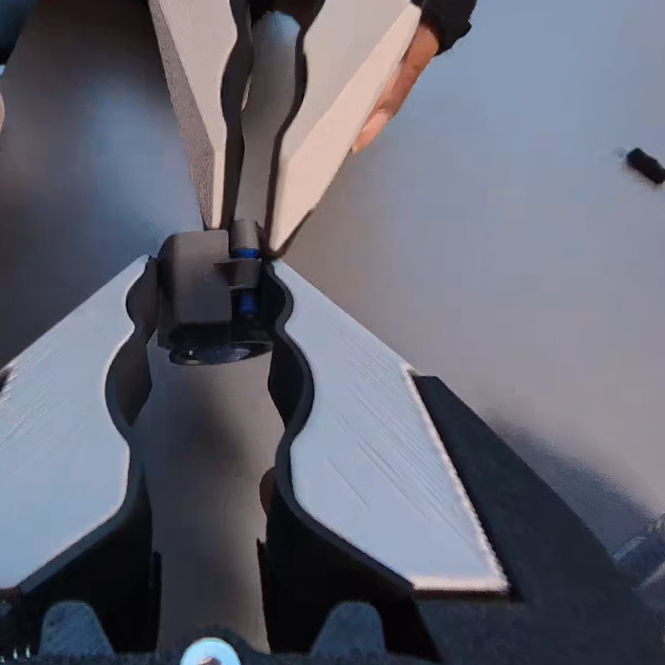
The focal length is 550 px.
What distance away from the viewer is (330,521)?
2.84 inches

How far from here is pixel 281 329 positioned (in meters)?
0.11

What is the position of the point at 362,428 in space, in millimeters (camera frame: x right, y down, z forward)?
(4, 15, 87)

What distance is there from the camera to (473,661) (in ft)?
0.20

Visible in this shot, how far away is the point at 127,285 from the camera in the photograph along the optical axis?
0.11m

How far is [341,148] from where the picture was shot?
136mm

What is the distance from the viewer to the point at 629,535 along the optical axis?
0.590ft

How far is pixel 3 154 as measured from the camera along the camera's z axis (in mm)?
212

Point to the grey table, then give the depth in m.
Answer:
(554, 300), 0.210 m

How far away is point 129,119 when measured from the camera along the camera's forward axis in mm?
227

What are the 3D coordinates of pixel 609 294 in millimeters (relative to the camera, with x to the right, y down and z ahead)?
(91, -14, 213)
